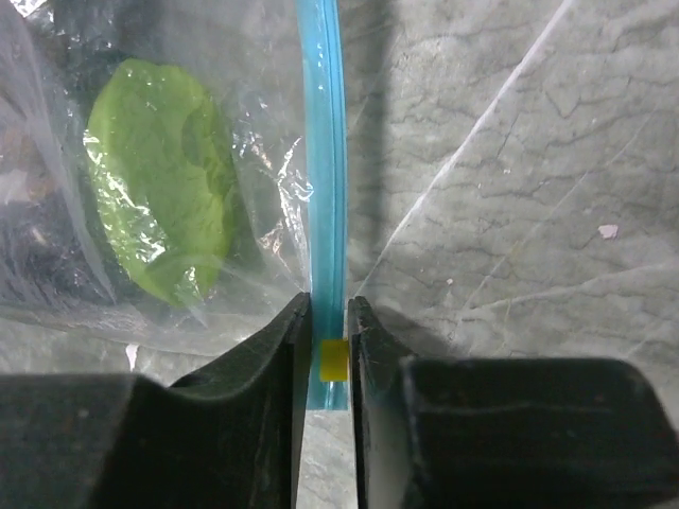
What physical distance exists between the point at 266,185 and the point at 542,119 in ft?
0.346

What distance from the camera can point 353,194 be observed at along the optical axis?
157 millimetres

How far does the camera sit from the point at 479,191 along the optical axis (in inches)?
5.21

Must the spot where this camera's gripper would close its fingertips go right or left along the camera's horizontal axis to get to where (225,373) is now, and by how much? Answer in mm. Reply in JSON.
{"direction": "left", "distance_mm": 20}

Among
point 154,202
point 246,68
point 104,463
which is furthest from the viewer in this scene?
point 246,68

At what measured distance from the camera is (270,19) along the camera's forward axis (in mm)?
173

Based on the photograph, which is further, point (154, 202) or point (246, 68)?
point (246, 68)

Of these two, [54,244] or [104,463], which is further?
[54,244]

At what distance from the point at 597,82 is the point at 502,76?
26mm

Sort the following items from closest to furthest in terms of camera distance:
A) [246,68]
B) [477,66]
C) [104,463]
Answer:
[104,463] → [477,66] → [246,68]

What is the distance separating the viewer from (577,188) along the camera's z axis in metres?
0.117

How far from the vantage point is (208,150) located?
162 millimetres

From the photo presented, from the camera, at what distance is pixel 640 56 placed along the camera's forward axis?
0.353ft

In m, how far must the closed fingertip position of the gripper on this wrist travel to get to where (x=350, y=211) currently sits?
0.034

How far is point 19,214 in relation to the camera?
20.5 centimetres

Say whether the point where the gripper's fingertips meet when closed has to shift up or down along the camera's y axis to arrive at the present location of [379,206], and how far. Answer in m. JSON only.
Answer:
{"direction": "up", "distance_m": 0.033}

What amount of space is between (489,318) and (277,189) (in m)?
0.096

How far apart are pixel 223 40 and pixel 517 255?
0.157 metres

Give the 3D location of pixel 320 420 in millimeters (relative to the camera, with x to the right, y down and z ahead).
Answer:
(-11, 70, 173)

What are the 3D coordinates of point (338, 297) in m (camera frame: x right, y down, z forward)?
(-0.003, 0.015, 0.141)

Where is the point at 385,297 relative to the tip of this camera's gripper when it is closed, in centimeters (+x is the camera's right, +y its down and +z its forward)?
(1.7, 0.0, 0.3)

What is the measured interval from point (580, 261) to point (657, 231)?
19 millimetres

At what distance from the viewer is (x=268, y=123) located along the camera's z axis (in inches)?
6.88

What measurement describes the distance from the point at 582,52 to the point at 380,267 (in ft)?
0.295

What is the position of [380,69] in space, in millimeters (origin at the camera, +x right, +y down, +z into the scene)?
(12, -65, 148)

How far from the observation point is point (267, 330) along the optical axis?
10.5 centimetres
